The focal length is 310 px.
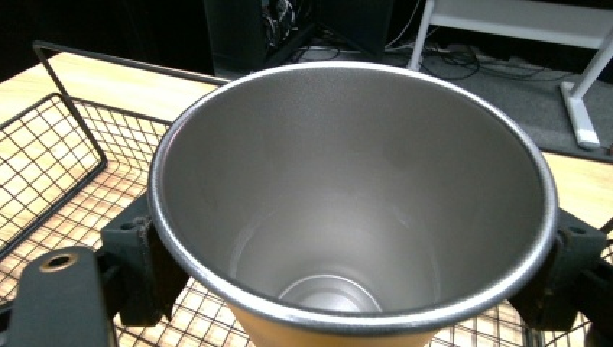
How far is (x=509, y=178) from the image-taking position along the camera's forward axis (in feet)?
0.24

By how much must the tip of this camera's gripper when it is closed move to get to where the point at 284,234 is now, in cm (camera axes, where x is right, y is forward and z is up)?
(-1.7, 1.2, -1.6)

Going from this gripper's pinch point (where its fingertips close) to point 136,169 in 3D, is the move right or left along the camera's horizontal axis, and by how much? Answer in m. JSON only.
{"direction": "left", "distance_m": 0.166}

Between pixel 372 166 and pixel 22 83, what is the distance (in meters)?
0.50

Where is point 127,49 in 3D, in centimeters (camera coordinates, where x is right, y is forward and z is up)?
(-76.6, 134.6, 53.9)

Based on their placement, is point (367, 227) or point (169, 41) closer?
point (367, 227)

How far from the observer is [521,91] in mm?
1471

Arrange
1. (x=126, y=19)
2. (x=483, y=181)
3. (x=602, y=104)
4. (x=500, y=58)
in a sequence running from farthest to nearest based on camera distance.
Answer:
(x=500, y=58), (x=602, y=104), (x=126, y=19), (x=483, y=181)

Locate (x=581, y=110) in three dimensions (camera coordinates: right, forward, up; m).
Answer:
(1.157, 1.301, 0.267)

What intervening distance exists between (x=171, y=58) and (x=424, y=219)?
5.281 ft

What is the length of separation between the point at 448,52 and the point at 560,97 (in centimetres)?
58.5

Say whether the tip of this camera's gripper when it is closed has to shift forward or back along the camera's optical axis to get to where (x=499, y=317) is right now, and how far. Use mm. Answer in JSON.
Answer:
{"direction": "forward", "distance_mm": 87}

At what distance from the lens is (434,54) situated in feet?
5.69

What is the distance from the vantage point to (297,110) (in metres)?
0.10

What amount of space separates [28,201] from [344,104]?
1.006ft

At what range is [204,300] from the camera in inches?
8.13

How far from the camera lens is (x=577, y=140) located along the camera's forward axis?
121.7cm

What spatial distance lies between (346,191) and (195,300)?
14.6 centimetres

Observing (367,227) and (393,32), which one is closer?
(367,227)

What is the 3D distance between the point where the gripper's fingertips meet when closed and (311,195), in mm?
11

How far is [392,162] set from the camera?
10.3cm

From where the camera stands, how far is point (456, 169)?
0.09 metres

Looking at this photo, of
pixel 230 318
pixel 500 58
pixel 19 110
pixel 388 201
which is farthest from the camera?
pixel 500 58

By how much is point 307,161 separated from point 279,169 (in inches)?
0.41

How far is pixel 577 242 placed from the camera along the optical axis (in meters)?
0.06

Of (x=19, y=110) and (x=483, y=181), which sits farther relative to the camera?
(x=19, y=110)

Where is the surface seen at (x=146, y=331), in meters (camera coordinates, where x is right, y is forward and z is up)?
(-0.099, 0.194, -0.098)
